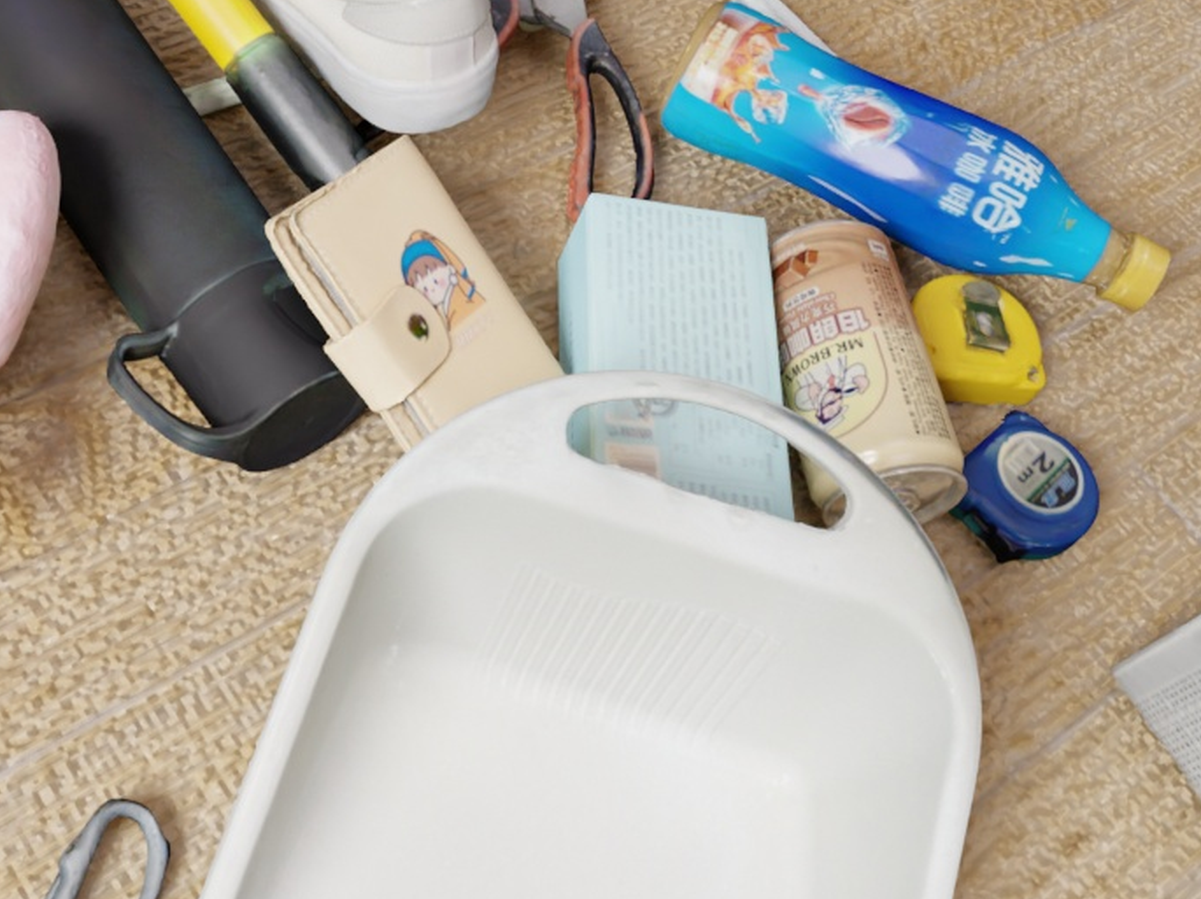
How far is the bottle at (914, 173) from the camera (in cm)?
69.3
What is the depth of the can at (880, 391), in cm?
63.3
